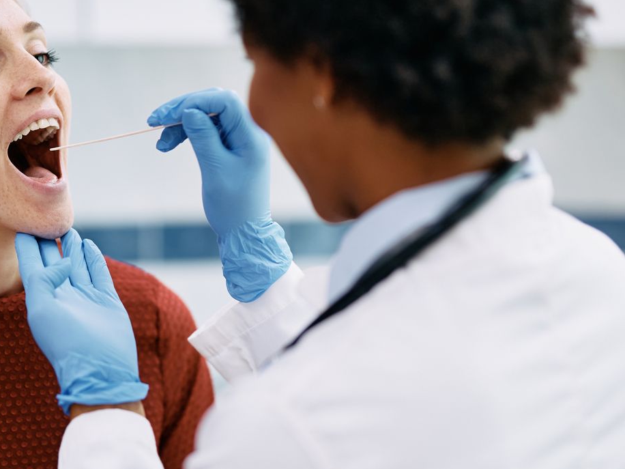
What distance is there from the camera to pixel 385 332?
777mm

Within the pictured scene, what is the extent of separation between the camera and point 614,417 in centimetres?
86

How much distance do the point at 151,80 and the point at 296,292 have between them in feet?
4.67

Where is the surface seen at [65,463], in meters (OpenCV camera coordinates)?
(-0.23, 0.21, 0.95)

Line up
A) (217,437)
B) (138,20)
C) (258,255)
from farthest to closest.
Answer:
(138,20) > (258,255) > (217,437)

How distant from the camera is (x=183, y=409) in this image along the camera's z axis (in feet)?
4.85

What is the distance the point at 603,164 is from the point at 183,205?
1101 millimetres

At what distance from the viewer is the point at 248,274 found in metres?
1.38

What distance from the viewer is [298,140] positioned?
87 centimetres

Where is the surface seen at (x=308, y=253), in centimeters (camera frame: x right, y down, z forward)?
(-1, 5, 277)

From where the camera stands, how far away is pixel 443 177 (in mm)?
867

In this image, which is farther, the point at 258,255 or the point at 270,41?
the point at 258,255

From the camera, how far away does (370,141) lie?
85cm

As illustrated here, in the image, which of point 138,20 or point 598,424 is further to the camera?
point 138,20

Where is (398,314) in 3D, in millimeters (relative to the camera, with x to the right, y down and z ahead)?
(63, 59, 785)

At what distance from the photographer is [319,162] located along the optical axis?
878 millimetres

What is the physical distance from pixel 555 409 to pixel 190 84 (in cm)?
200

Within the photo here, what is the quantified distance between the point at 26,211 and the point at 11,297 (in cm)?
12

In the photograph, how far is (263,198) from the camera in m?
1.41

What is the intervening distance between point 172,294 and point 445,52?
2.74 feet

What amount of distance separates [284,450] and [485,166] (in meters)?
0.30

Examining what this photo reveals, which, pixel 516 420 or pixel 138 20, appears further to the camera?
pixel 138 20

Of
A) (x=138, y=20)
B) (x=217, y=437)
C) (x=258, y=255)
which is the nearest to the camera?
(x=217, y=437)
